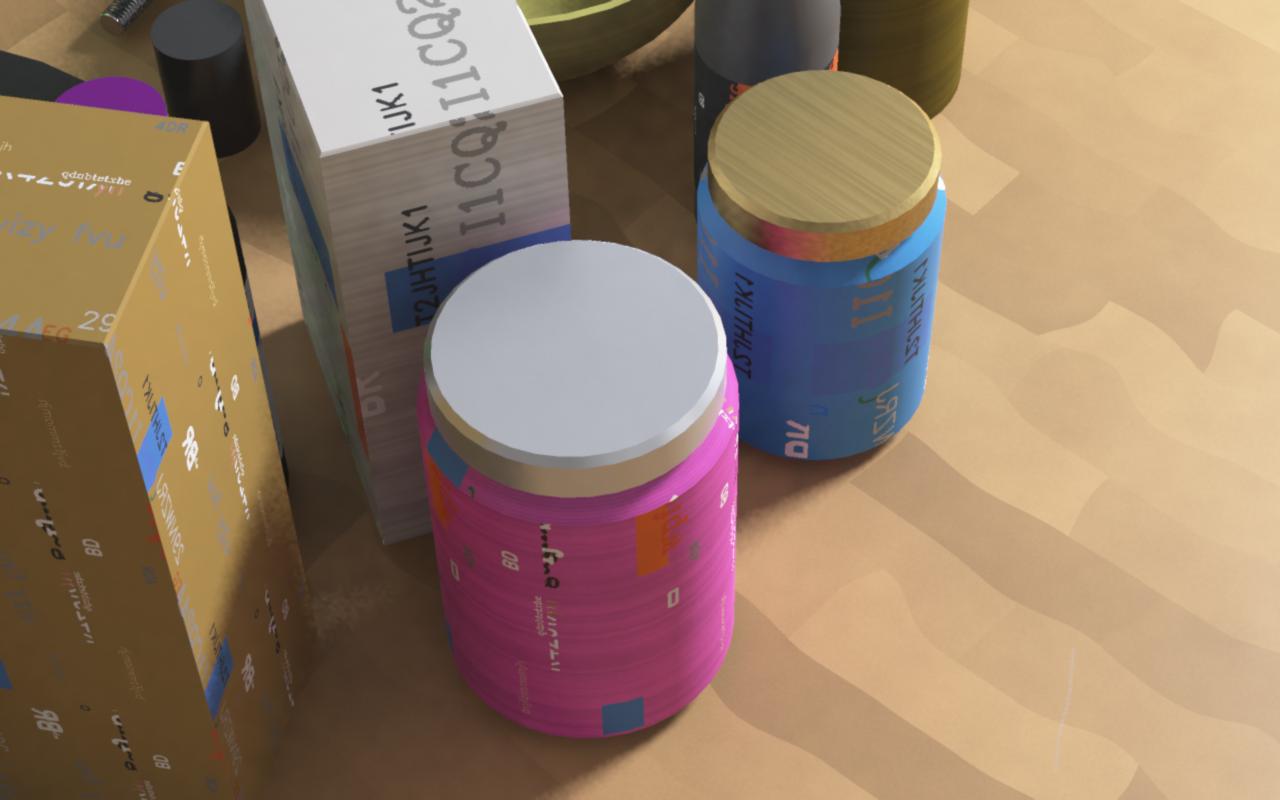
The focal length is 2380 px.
Input: Camera distance of pixel (840, 214)? Round it. Write numbers in words.
Output: Twenty-five inches
Input: Is the cylinder at (208, 71) set back farther from the camera than the box at (402, 193)? (yes/no)
Output: Yes
Input: Tell me which of pixel (171, 102) and the jar at (582, 485) sits nearer to the lens.
Output: The jar at (582, 485)
Input: In this picture, how far from the camera is pixel (179, 154)? Round it. Write numbers in words.
Output: Twenty inches
Input: In this photo, does pixel (330, 164) lie less than 10 inches from the point the shot was taken from? (yes/no)
Output: No
Input: At what distance from the camera does pixel (418, 249) appear? Round it. Write numbers in words.
Output: Twenty-four inches
Input: Along the viewing direction, how far away is pixel (702, 228)? Round it. Write numbers in words.
Output: Twenty-six inches
